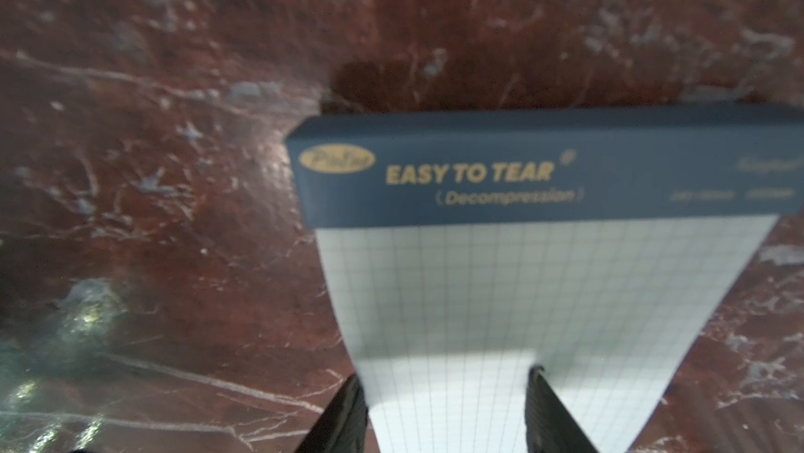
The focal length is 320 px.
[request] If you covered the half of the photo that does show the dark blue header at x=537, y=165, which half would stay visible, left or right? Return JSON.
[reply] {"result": "left"}
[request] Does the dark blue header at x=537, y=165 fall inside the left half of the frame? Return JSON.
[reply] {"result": "no"}
